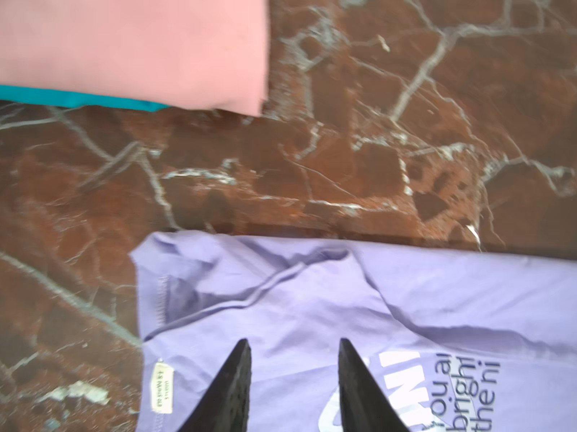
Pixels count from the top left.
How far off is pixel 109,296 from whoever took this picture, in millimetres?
196 millimetres
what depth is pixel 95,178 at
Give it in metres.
0.193 metres
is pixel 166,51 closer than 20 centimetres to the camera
yes
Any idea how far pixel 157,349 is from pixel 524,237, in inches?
12.1 inches
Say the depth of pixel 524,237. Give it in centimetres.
20.0 centimetres
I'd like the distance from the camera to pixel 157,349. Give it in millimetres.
183 millimetres
